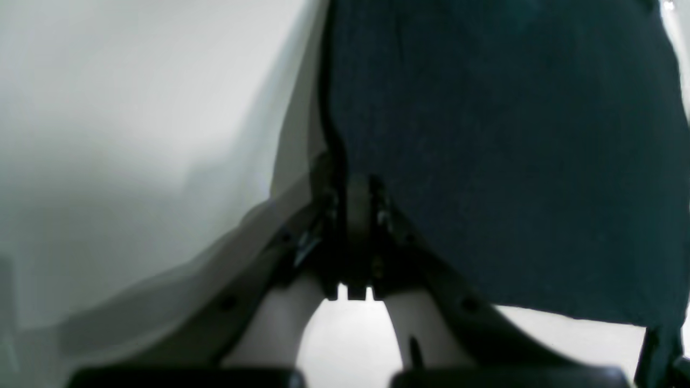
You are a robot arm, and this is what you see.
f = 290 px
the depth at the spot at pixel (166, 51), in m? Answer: 0.096 m, roughly.
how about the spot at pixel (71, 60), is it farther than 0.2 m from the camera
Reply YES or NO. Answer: NO.
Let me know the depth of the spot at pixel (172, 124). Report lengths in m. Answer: Looks like 0.095 m.
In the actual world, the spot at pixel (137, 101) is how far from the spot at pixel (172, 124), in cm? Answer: 1.2 cm
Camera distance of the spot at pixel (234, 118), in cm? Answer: 10.5 cm from the camera.
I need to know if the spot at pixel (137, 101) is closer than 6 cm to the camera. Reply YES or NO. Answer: NO.
